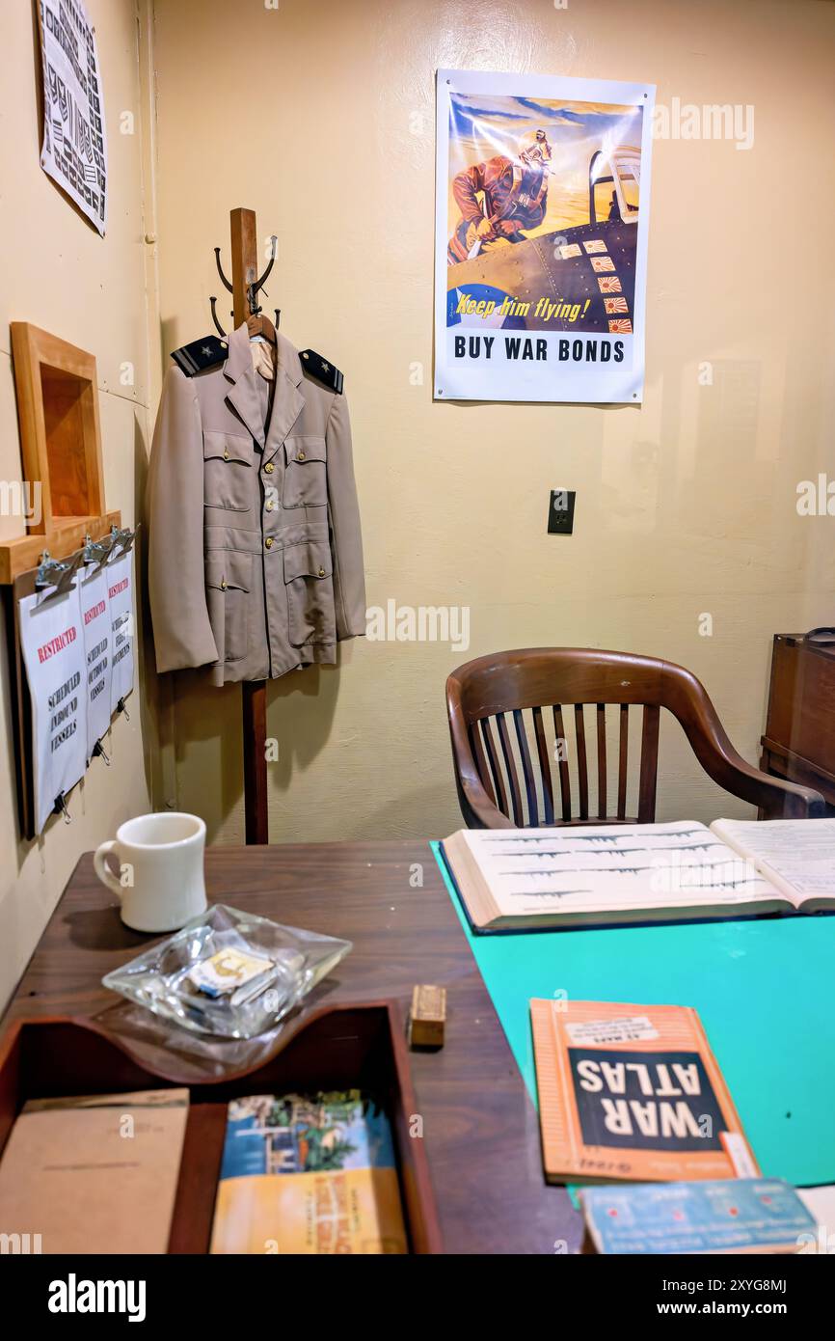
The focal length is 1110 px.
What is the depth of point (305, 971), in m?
0.985
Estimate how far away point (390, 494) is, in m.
2.189
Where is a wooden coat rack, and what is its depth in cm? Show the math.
Pixel: (251, 687)
Edge pixels: (240, 209), (256, 842)
Span in the image = √((256 − 240)² + (842 − 209)²) = 633 px
Real span ≈ 116.7 cm
Distance from the camera = focal length × real span / span in the image = 1110 × 116.7 / 633 = 204.6 cm
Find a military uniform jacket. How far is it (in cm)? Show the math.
Pixel: (253, 521)
Edge pixels: (244, 325), (255, 679)
Span in the image = √((255 − 244)² + (679 − 325)²) = 354 px
Real span ≈ 62.7 cm
Distance from the camera = focal length × real span / span in the image = 1110 × 62.7 / 354 = 196.6 cm
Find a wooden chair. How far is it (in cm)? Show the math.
Pixel: (564, 701)
Edge pixels: (449, 723), (821, 798)
Span in the image = √((821 − 449)² + (798 − 723)²) = 379 px
Real span ≈ 54.8 cm
Distance from the camera = focal length × real span / span in the image = 1110 × 54.8 / 379 = 160.5 cm
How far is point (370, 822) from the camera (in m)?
2.301
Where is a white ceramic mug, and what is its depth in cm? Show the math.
Pixel: (157, 869)
Edge pixels: (153, 929), (162, 811)
Span in the image = √((162 − 153)² + (929 − 811)²) = 118 px
Real span ≈ 11.2 cm
Distance from the camera = focal length × real span / span in the image = 1110 × 11.2 / 118 = 105.4 cm
